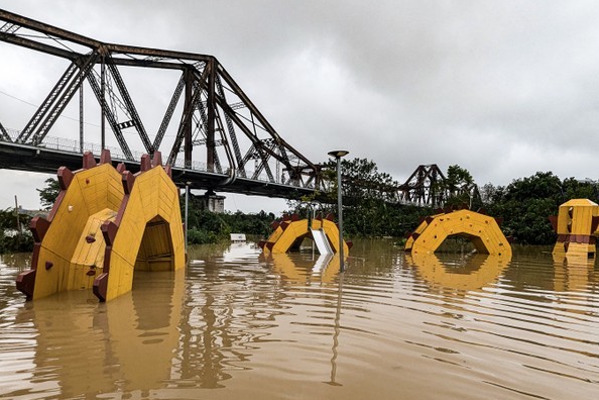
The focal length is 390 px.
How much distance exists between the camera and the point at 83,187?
6.74 m

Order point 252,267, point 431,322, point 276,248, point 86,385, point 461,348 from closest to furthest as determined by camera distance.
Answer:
point 86,385 → point 461,348 → point 431,322 → point 252,267 → point 276,248

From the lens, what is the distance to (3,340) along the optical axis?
11.2ft

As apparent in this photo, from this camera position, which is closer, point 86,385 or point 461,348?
point 86,385

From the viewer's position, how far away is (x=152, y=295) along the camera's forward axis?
19.7 ft

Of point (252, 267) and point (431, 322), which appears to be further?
point (252, 267)

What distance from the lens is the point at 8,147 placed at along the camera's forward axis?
26.2 meters

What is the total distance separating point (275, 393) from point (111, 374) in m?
1.24

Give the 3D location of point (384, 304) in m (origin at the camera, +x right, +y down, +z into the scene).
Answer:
(1.20, 1.52, 5.58)

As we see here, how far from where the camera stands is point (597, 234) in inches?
667

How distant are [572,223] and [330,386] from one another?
18.8m

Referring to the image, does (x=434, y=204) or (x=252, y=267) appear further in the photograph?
(x=434, y=204)

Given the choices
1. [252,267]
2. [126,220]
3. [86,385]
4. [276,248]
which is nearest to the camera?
[86,385]

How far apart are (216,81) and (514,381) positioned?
5271cm

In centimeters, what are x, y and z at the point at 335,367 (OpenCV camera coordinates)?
(27, 131, 296)

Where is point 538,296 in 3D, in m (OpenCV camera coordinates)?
(3.94, 1.63, 6.62)

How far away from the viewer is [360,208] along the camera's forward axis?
40.9m

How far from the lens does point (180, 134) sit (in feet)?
156

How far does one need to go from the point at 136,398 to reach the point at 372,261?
12.0 meters

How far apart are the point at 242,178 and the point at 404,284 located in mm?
40185

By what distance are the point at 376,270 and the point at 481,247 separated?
9.16m

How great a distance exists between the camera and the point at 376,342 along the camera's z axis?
3.64 m

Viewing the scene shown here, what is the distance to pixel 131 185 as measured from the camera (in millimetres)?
6111
